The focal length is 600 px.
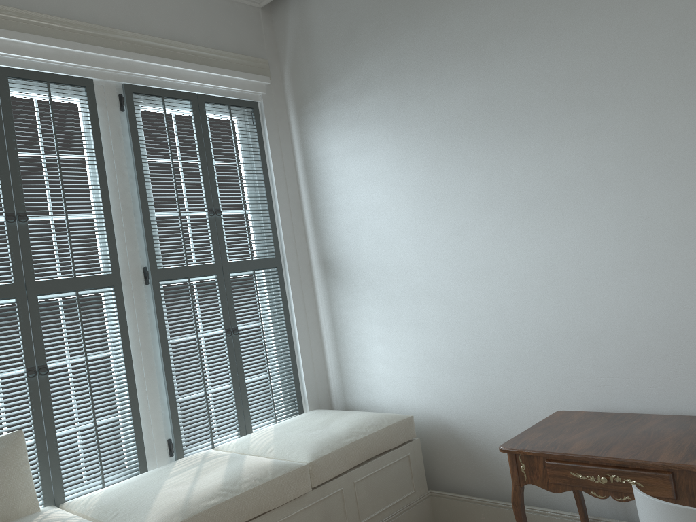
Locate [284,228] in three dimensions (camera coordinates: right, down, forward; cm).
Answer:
(-40, -20, 375)

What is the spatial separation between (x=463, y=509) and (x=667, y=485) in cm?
138

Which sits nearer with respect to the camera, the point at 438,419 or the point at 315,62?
the point at 438,419

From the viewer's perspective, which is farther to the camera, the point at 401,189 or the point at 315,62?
the point at 315,62

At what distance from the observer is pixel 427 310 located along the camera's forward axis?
3240 mm

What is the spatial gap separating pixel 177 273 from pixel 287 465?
117 cm

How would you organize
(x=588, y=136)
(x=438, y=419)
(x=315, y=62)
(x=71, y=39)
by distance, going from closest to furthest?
(x=588, y=136)
(x=71, y=39)
(x=438, y=419)
(x=315, y=62)

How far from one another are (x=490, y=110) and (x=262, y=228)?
1.53 metres

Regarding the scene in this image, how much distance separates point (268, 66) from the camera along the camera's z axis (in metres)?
3.81

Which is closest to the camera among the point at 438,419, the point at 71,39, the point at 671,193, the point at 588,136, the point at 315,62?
the point at 671,193

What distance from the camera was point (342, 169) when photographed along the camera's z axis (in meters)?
3.58

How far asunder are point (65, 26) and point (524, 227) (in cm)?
239

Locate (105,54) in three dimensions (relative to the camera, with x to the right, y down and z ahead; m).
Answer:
(-1.21, -1.03, 3.01)

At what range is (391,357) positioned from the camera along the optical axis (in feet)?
11.3

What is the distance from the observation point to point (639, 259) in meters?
2.48

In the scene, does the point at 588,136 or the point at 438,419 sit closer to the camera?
the point at 588,136

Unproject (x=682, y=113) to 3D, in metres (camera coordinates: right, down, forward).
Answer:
(1.29, -0.57, 2.33)

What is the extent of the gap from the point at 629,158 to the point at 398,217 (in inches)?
48.5

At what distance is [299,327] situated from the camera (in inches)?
147

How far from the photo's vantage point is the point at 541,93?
271cm

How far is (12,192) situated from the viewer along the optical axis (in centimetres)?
263

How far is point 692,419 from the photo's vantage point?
2.26 m

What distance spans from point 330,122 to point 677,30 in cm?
189
